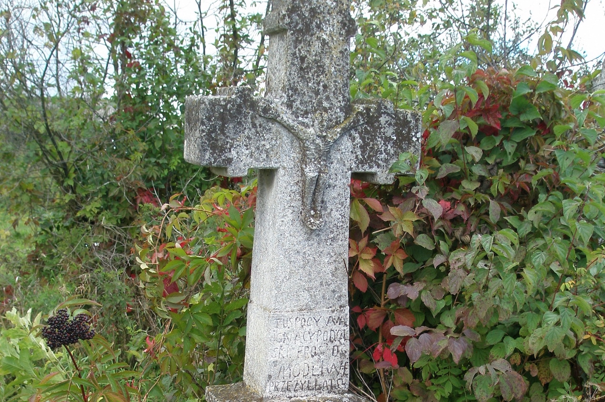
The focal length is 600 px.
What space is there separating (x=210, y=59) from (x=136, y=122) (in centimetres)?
96

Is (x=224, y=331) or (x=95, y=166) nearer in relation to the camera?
(x=224, y=331)

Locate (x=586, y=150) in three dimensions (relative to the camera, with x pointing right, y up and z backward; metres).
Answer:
(1.28, 0.23, -2.72)

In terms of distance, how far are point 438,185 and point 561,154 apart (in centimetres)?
55

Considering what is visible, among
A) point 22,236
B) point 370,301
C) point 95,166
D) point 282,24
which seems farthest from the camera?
point 22,236

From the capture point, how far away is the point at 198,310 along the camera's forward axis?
2.92 m

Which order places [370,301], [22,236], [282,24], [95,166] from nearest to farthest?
[282,24]
[370,301]
[95,166]
[22,236]

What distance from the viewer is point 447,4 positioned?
18.4ft

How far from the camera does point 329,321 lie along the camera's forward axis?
8.50ft

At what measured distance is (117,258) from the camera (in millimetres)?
5216

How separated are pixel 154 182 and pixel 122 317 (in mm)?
1555

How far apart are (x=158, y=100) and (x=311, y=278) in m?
3.66

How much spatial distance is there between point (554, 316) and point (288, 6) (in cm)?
163

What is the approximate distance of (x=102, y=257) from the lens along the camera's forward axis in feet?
17.1

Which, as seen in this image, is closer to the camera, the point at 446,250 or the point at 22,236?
the point at 446,250

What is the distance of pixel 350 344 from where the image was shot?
2906mm

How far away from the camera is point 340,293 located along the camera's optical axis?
8.56 ft

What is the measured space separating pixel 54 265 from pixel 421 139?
4232mm

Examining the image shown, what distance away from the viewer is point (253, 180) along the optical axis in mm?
3451

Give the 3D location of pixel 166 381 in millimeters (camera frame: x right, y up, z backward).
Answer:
(-759, -1007, -3358)

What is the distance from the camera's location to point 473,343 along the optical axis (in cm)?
271

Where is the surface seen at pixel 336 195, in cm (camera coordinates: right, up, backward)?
(15, 2, -258)

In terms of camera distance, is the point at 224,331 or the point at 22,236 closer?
the point at 224,331
